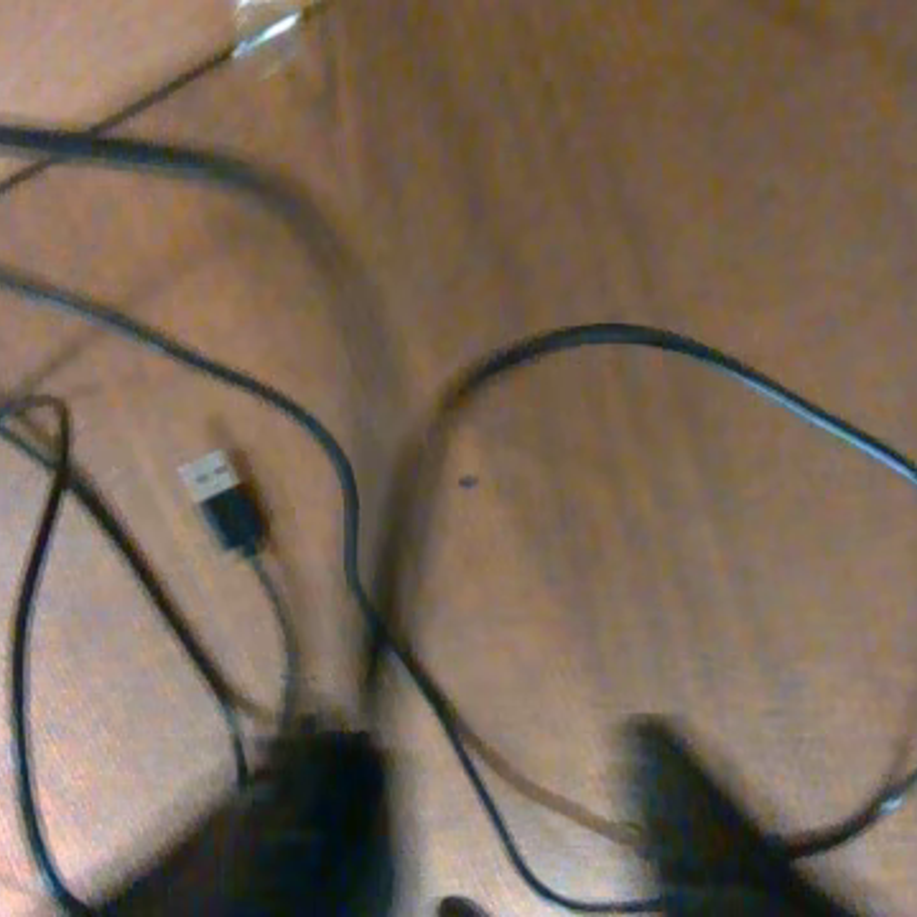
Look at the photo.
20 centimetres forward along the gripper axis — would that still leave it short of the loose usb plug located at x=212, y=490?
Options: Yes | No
No
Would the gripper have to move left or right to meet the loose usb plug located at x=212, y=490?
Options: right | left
left
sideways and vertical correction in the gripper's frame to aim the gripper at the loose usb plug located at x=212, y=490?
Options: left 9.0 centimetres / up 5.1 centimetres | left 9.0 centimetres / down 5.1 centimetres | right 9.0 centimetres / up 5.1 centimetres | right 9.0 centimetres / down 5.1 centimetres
left 9.0 centimetres / down 5.1 centimetres
